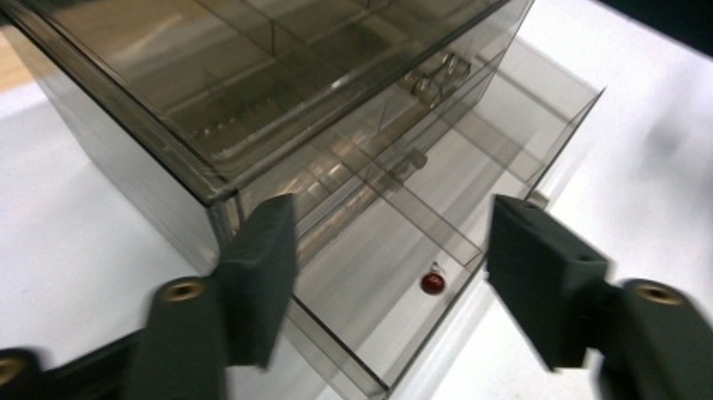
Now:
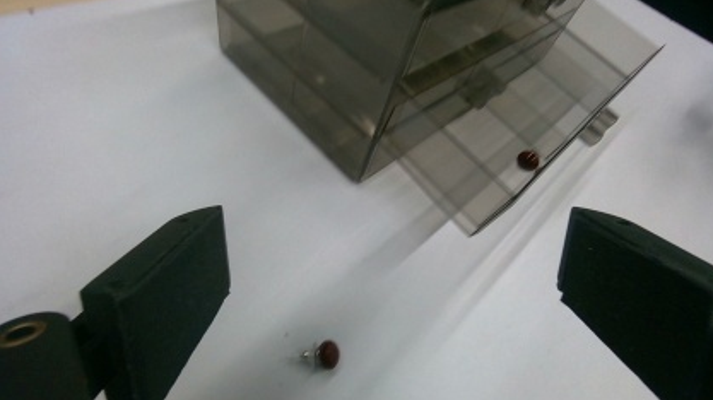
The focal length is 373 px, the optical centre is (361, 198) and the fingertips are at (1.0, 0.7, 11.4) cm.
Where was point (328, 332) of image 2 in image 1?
out of view
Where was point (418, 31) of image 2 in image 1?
[219, 216]
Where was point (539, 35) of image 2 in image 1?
[453, 97]
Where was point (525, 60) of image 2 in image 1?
[444, 123]
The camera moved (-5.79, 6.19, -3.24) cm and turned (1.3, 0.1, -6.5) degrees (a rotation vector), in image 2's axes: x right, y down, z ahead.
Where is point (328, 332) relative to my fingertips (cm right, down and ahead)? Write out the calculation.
Match in image 1: out of view, so can't triangulate
Depth ≈ 16.4 cm
Right of the camera = (x - centre x) * depth / focal length = (328 - 361) * 16.4 / 373 = -1.5 cm
Down from the camera = (y - centre y) * depth / focal length = (332 - 198) * 16.4 / 373 = 5.9 cm
From the fingertips = (right, down, depth) - fingertips = (-1.5, 5.9, 16.4) - (1.0, 0.7, 11.4) = (-2.5, 5.2, 5.0) cm
Would the fingertips close on that exact spot? no
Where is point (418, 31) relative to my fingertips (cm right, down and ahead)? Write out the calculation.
Match in image 1: (219, 216)
Lens distortion: small
With the camera's turn undone = (219, 216) rotated by (-1.3, -0.1, 6.5) degrees = (217, 208)
Disparity in x = 217 - 418 = -201 px
Pixels from centre = 217 - 361 = -144 px
Depth = (focal length * move right - pixels from centre * move ahead) / disparity = (373 * (-5.79) - (-144) * (-3.24)) / (-201) = (-2159.67 - 466.56) / (-201) = -2626.23 / (-201) = 13.1 cm
Right of the camera = (x - centre x) * depth / focal length = (418 - 361) * 13.1 / 373 = 2.0 cm
Down from the camera = (y - centre y) * depth / focal length = (31 - 198) * 13.1 / 373 = -5.9 cm
From the fingertips = (right, down, depth) - fingertips = (2.0, -5.9, 13.1) - (1.0, 0.7, 11.4) = (1.0, -6.6, 1.7) cm
Would the fingertips close on that exact spot? no
